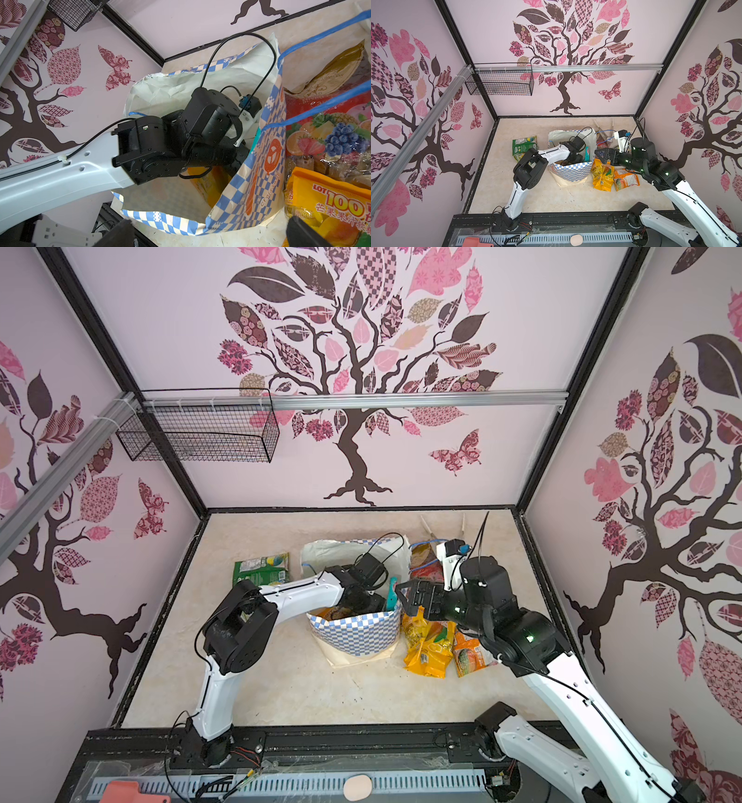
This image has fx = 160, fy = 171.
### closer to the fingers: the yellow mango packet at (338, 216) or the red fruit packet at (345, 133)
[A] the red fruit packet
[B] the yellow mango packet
B

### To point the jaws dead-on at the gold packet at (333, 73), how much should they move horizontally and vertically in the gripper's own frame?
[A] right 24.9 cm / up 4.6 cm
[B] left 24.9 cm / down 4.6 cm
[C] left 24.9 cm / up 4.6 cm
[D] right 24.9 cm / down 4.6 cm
A

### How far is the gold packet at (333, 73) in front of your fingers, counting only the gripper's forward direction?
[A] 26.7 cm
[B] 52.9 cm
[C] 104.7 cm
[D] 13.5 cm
A

